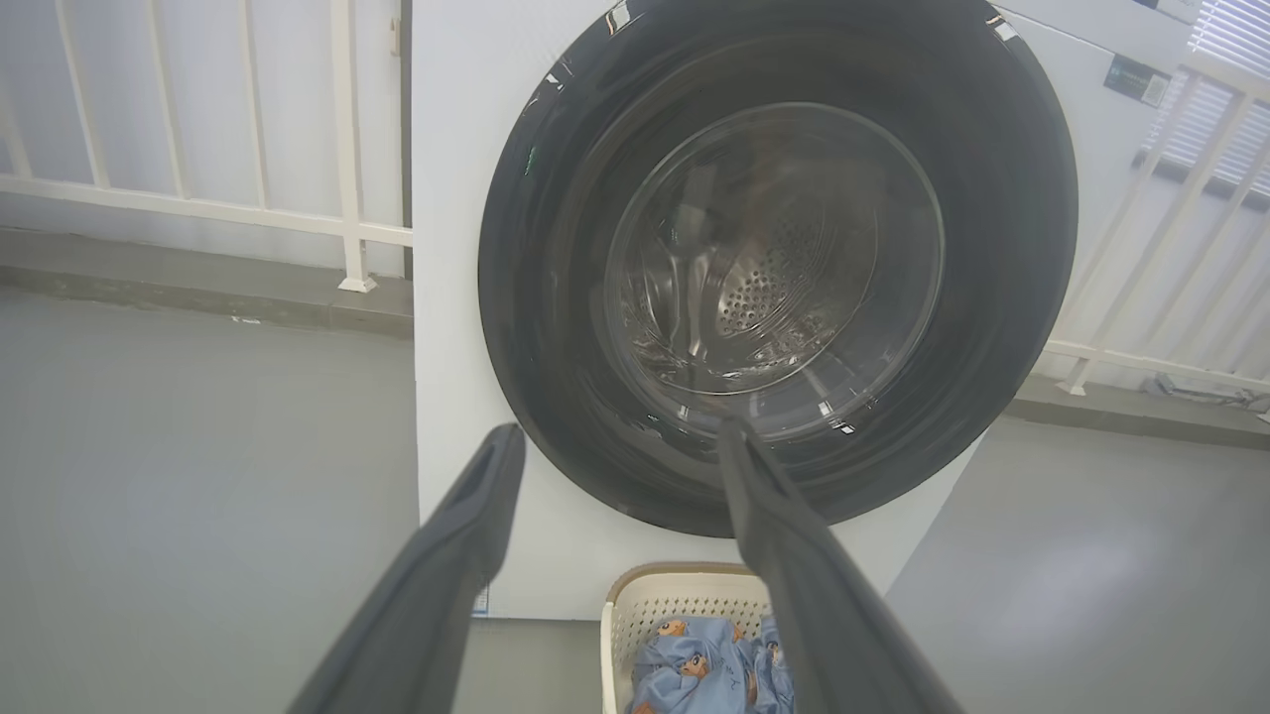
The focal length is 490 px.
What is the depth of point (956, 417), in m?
0.440
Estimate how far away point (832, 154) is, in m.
0.373
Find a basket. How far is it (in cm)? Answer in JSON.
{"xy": [636, 595], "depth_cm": 53.1}
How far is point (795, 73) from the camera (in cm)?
31.9
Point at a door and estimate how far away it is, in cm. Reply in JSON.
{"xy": [555, 248], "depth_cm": 35.8}
